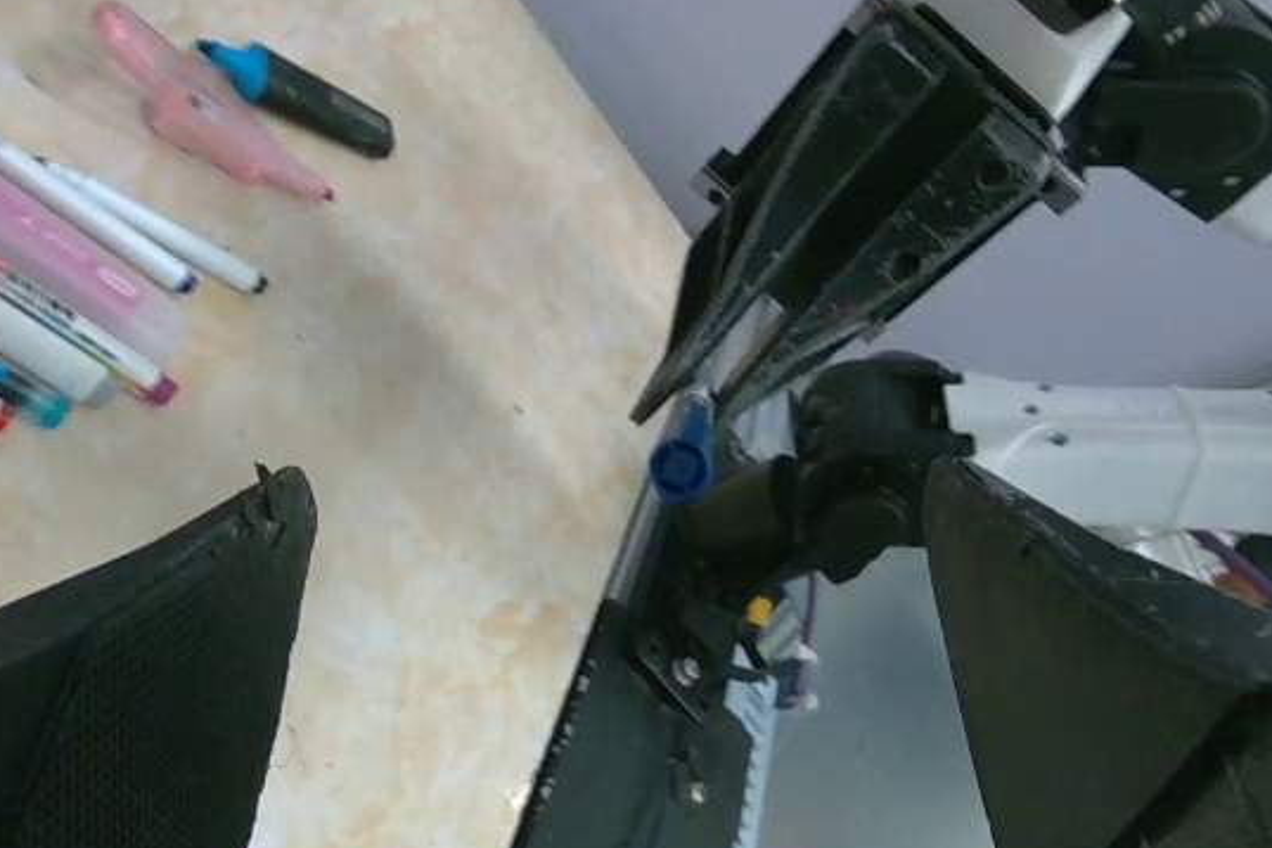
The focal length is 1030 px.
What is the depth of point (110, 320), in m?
0.313
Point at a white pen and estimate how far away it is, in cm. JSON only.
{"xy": [221, 264], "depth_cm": 36.4}
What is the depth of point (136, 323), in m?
0.319
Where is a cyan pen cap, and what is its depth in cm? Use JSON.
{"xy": [681, 458], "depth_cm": 26.4}
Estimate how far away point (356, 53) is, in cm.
49.8
